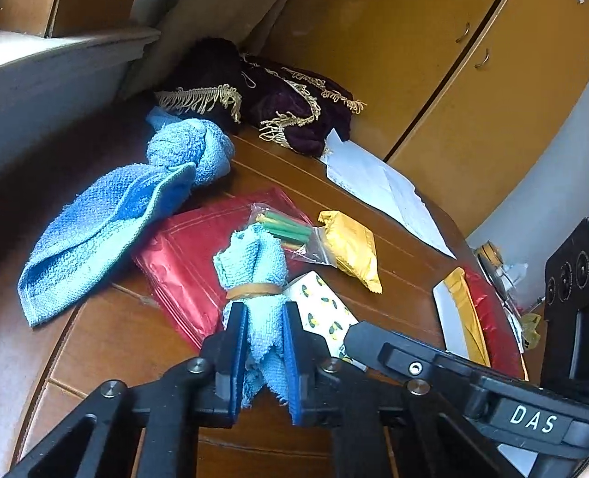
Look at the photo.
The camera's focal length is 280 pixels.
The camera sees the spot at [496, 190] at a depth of 28.2 in.
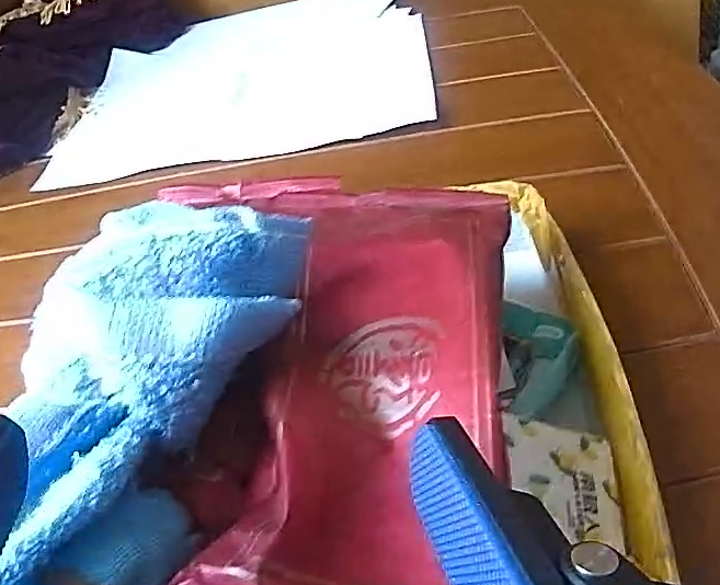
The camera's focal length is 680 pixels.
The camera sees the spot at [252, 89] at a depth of 19.6 in.
